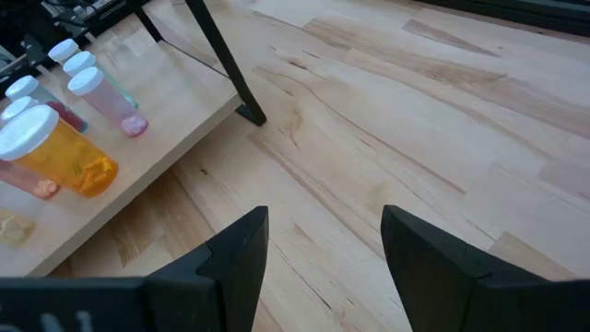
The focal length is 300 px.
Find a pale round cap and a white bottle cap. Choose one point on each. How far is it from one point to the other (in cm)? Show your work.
Pale round cap: pixel (83, 60), depth ≈ 25.8 cm
White bottle cap: pixel (87, 79), depth ≈ 23.6 cm
Difference across the image ≈ 3.0 cm
Depth difference = 25.8 - 23.6 = 2.2 cm
Total distance = √(difference across the image² + depth difference²) = √(3.0² + 2.2²) = 3.7 cm
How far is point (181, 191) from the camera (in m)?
0.281
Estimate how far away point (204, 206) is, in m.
0.262
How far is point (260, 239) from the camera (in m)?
0.091
